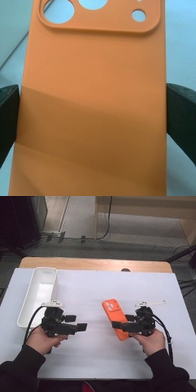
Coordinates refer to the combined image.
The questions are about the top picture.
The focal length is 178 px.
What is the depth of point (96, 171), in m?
0.082
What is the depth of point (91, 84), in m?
0.084
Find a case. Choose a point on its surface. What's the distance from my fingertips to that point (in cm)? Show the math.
Where the fingertips would meet: pixel (92, 108), depth ≈ 11.2 cm
Case: pixel (93, 61), depth ≈ 8.5 cm
Forward = object depth − fingertip depth = 8.5 − 11.2 = -2.7 cm
Right of the fingertips ≈ -0.1 cm
Down from the fingertips ≈ -2.4 cm
Distance = √(forward² + right² + down²) = √((-2.7)² + (-0.1)² + (-2.4)²) = 3.6 cm
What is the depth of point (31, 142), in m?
0.084
